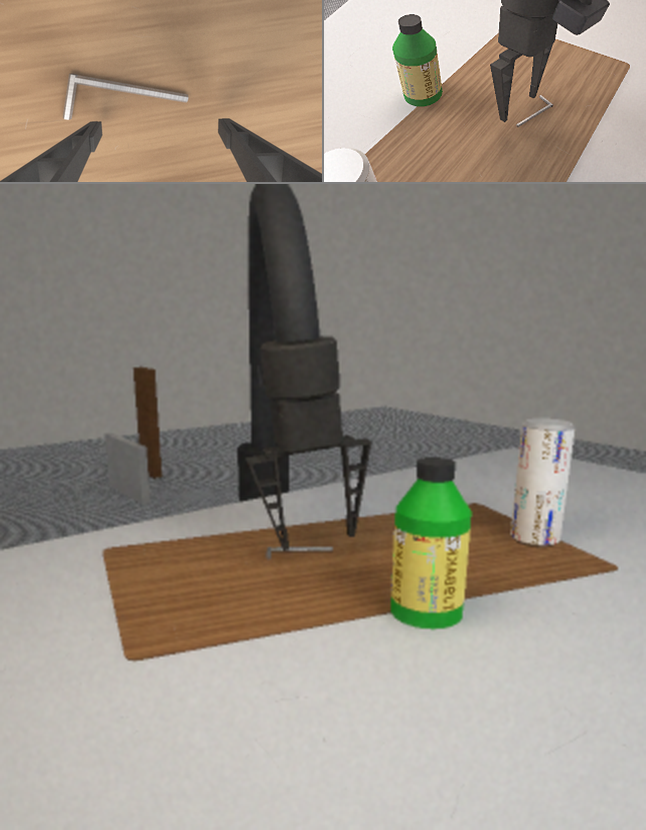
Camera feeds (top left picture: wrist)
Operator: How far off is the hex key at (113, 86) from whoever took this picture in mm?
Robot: 167
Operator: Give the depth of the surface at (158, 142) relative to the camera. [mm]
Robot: 182
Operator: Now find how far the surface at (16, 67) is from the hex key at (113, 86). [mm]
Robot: 54
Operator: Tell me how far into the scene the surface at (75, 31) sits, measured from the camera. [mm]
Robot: 162
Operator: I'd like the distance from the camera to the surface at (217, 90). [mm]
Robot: 180
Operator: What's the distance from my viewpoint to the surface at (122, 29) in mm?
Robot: 165
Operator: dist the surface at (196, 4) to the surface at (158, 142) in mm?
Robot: 85
